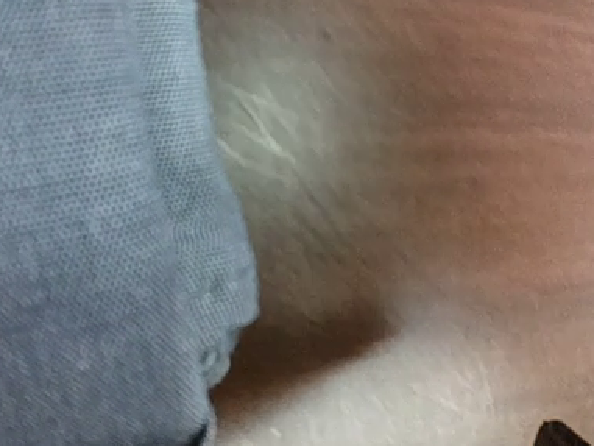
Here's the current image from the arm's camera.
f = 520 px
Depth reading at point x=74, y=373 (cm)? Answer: 7.6 centimeters
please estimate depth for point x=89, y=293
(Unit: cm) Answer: 7.7 centimeters
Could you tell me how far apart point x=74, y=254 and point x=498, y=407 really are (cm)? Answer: 11.1 centimeters
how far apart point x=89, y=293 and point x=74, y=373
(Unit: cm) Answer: 1.3 centimeters
